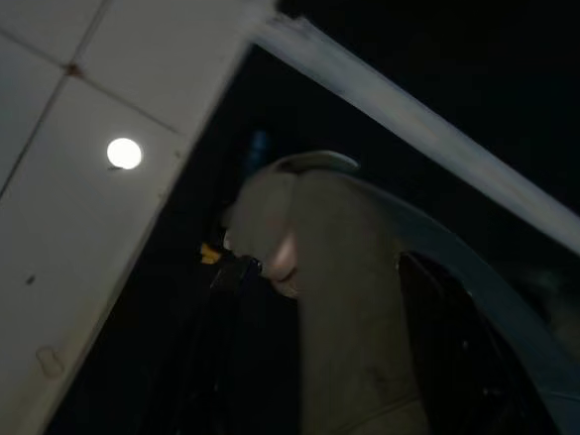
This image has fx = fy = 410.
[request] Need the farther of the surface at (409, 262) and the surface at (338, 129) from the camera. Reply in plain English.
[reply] Of the pair the surface at (409, 262) and the surface at (338, 129), the one farther out is the surface at (338, 129).
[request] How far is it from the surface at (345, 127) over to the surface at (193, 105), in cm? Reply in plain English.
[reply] Taking depth into account, the surface at (345, 127) and the surface at (193, 105) are 23 centimetres apart.
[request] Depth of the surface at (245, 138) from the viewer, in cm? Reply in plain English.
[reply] The camera sees the surface at (245, 138) at a depth of 59 centimetres.
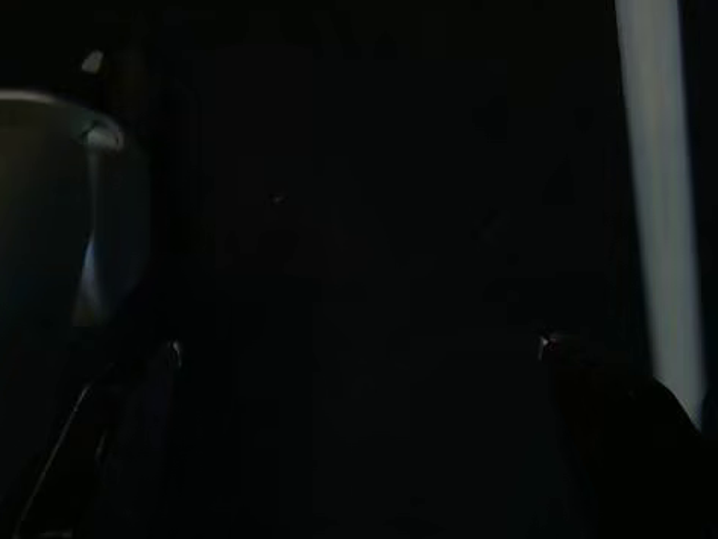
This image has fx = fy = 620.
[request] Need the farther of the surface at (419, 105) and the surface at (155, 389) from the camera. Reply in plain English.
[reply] Of the pair the surface at (419, 105) and the surface at (155, 389), the one farther out is the surface at (419, 105).
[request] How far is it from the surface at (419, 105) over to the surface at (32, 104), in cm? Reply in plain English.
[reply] Taking depth into account, the surface at (419, 105) and the surface at (32, 104) are 45 centimetres apart.
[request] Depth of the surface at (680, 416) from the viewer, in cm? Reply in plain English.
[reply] The camera sees the surface at (680, 416) at a depth of 9 centimetres.
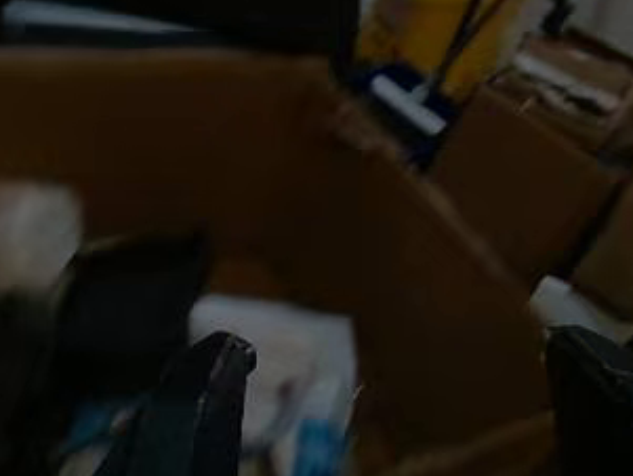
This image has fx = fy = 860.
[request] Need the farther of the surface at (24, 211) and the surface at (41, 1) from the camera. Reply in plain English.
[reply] Of the pair the surface at (24, 211) and the surface at (41, 1), the one farther out is the surface at (41, 1).
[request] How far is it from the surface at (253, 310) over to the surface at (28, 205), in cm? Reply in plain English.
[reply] Taking depth into account, the surface at (253, 310) and the surface at (28, 205) are 15 centimetres apart.
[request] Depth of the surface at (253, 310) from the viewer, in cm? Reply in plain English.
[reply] The camera sees the surface at (253, 310) at a depth of 54 centimetres.
